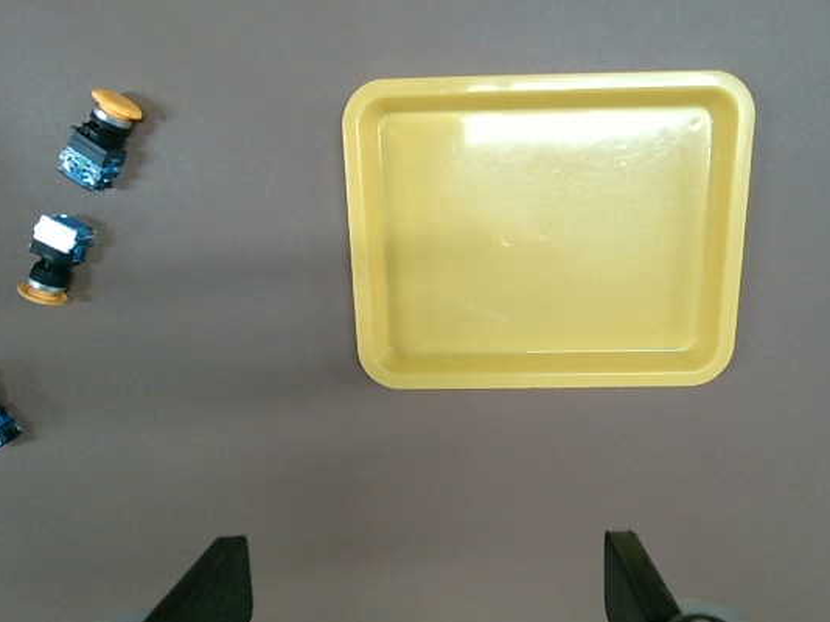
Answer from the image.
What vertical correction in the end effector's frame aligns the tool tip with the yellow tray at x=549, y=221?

10.7 centimeters up.

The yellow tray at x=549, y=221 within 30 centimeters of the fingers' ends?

No.

